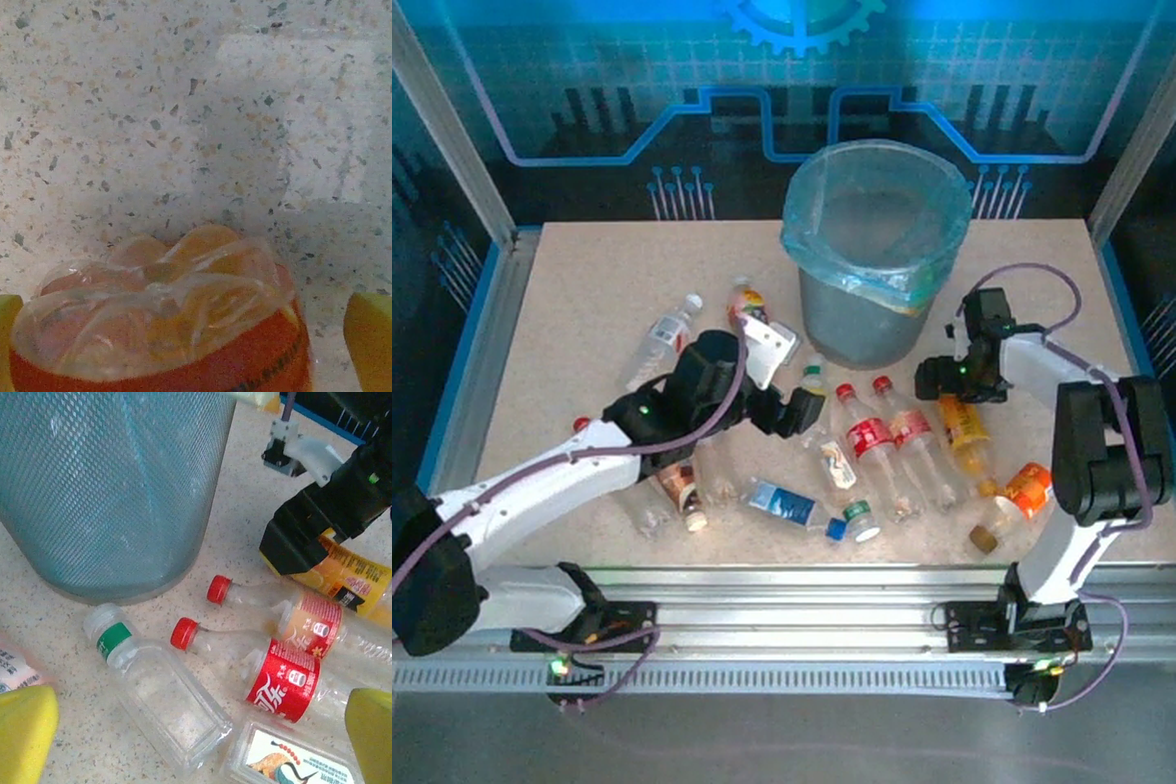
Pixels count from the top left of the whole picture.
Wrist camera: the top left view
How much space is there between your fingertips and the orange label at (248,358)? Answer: about 0.026 meters
